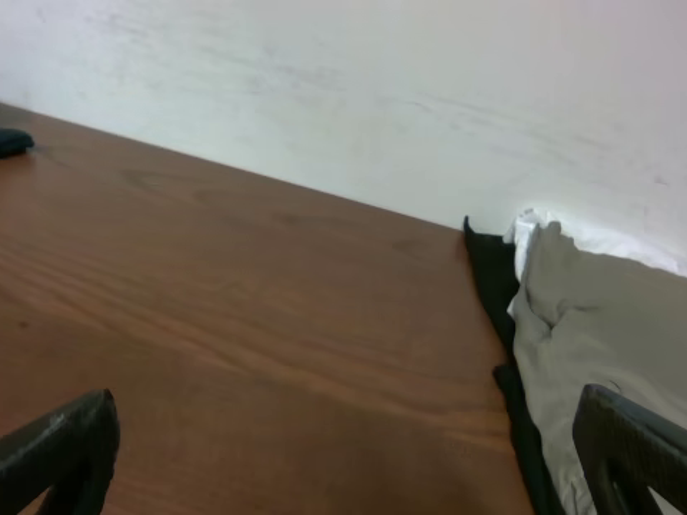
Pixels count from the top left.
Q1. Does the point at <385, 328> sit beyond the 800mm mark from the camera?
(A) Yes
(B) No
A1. B

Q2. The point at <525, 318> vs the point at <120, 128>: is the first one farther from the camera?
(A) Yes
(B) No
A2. B

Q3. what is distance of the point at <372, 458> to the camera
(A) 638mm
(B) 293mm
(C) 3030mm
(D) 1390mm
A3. B

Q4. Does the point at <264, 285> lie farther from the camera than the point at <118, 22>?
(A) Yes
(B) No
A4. B

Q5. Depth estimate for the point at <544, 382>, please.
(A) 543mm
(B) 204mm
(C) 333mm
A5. C

